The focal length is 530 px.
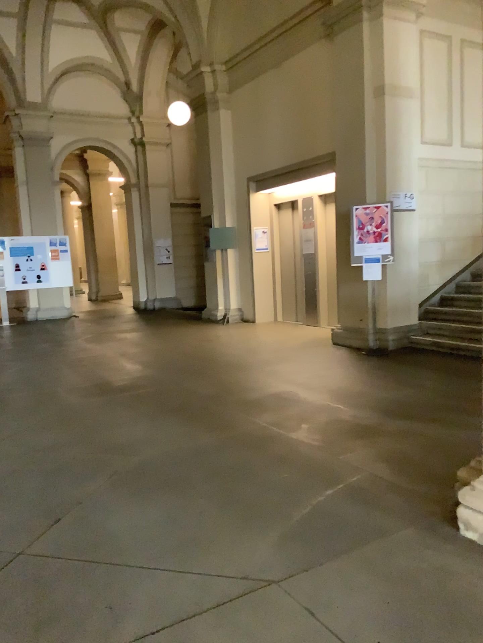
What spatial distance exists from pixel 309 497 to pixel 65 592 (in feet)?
4.11

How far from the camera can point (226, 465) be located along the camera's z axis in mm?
3232

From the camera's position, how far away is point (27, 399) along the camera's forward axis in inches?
193

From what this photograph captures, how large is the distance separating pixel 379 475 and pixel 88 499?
1.59 m

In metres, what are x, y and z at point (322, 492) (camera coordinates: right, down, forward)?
(0.43, 0.93, 2.80)

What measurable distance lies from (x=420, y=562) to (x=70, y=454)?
230 centimetres

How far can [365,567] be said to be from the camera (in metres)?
2.11

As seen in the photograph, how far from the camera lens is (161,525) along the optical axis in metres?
2.54

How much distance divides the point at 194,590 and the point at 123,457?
59.2 inches

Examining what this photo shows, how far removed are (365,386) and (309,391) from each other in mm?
508

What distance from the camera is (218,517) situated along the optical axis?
8.48 ft

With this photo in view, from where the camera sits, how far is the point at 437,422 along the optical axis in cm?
376

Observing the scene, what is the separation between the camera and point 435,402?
4223 mm

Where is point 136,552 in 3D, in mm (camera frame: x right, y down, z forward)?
(-452, 1030, 2307)

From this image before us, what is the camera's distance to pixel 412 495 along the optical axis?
8.87 ft

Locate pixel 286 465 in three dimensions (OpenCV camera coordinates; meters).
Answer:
(0.28, 0.90, 3.19)

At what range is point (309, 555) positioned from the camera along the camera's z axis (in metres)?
2.23
